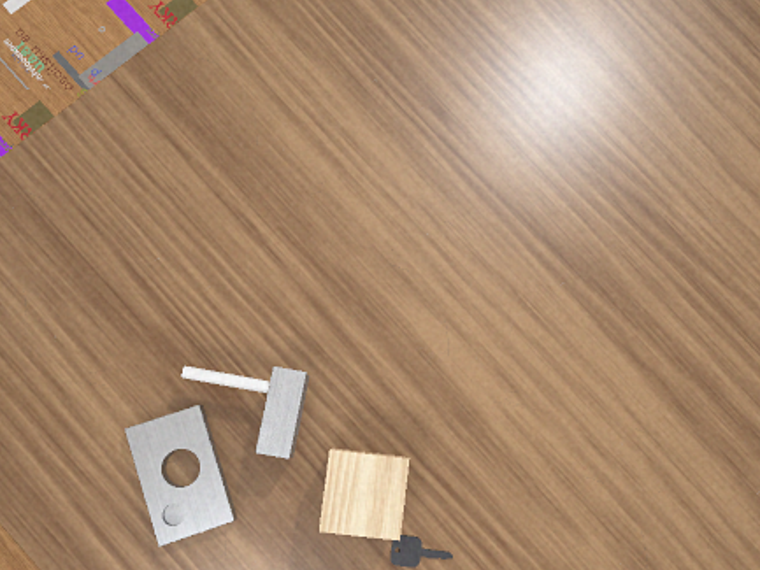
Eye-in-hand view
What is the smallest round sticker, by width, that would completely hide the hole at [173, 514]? about 1.7 cm
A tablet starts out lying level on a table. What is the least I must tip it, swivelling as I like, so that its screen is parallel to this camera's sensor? about 13 degrees
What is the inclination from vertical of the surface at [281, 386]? about 90 degrees
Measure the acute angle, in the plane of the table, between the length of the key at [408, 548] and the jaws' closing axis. about 8 degrees
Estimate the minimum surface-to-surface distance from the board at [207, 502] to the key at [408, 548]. about 12.0 cm
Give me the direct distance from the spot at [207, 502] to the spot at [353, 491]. about 11.7 cm
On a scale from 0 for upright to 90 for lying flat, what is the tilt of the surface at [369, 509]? about 90 degrees
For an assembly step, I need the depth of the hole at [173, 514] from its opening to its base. about 0.6 cm
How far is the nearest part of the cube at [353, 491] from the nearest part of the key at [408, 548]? about 0.4 cm
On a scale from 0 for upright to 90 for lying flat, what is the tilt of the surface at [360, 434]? about 90 degrees
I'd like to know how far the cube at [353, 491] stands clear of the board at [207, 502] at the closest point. about 6.5 cm
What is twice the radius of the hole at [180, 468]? about 2.9 cm
